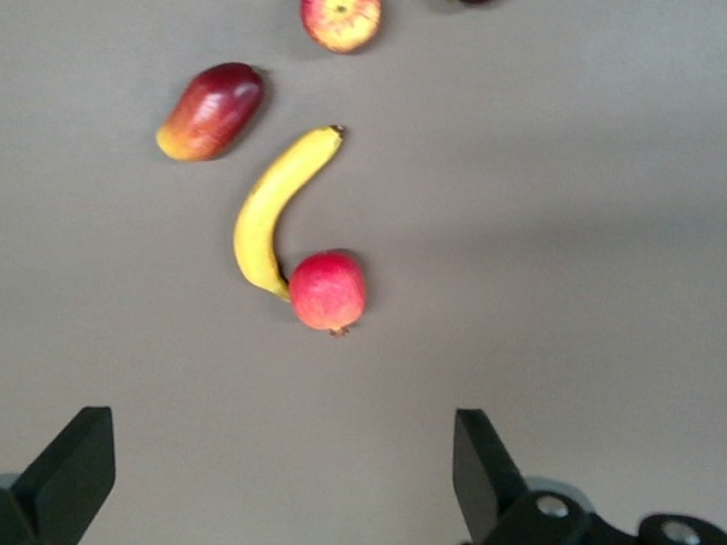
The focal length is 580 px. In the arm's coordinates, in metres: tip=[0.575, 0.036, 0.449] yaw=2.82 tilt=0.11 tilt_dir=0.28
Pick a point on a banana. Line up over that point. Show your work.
Banana: pixel (312, 150)
Where the gripper would land: (347, 215)
Offset right in the picture ≈ -0.032 m
Offset up in the picture ≈ 0.071 m
Picture right, in the arm's axes = (cos(yaw), sin(yaw)) = (cos(2.82), sin(2.82)) = (-0.949, 0.316)
Picture up, in the arm's axes = (-sin(yaw), cos(yaw)) = (-0.316, -0.949)
Move = offset right × picture right + offset up × picture up = -0.032 × (-0.949, 0.316) + 0.071 × (-0.316, -0.949) = (0.008, -0.077) m
Target = tip + move = (0.575, 0.036) + (0.008, -0.077) = (0.583, -0.041) m
Length of the move = √(0.008² + (-0.077)²) = 0.077 m
Lined up before the move (within 0.02 m)? 0.077 ≥ 0.02, so no
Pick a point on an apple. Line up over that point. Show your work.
Apple: pixel (339, 0)
Where the gripper would land: (347, 215)
Offset right in the picture ≈ -0.002 m
Offset up in the picture ≈ 0.203 m
Picture right, in the arm's axes = (cos(yaw), sin(yaw)) = (cos(2.82), sin(2.82)) = (-0.949, 0.316)
Picture up, in the arm's axes = (-sin(yaw), cos(yaw)) = (-0.316, -0.949)
Move = offset right × picture right + offset up × picture up = -0.002 × (-0.949, 0.316) + 0.203 × (-0.316, -0.949) = (-0.062, -0.193) m
Target = tip + move = (0.575, 0.036) + (-0.062, -0.193) = (0.513, -0.157) m
Length of the move = √((-0.062)² + (-0.193)²) = 0.203 m
Lined up before the move (within 0.02 m)? 0.203 ≥ 0.02, so no
